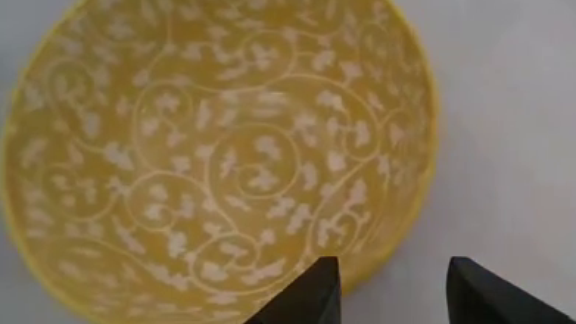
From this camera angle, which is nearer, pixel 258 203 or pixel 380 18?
pixel 380 18

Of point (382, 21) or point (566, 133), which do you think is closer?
point (382, 21)

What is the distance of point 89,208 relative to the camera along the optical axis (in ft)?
0.486

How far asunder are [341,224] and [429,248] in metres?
0.034

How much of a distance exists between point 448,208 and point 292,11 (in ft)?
0.286

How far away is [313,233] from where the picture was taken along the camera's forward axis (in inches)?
6.49

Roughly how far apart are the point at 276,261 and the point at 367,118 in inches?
2.28

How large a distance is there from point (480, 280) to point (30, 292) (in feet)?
0.538

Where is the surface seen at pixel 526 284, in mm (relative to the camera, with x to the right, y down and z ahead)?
(83, 43, 155)

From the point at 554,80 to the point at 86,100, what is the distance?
0.168 m

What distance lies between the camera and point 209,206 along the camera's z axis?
6.72 inches

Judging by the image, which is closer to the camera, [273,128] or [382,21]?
[382,21]

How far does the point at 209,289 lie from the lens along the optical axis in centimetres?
15.6

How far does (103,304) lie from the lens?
0.124 meters

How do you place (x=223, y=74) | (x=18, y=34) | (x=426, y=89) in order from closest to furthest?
(x=426, y=89), (x=223, y=74), (x=18, y=34)

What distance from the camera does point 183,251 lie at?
0.162 meters

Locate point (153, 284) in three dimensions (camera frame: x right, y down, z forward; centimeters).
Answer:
(-4.0, 3.7, 14.8)

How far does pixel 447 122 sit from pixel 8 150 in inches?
5.62

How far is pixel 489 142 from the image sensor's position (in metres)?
0.175

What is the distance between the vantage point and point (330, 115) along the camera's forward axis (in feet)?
0.566

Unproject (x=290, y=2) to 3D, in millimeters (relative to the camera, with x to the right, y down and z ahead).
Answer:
(1, -51, 157)

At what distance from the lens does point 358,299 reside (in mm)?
163

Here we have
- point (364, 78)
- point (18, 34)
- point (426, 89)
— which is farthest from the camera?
point (18, 34)
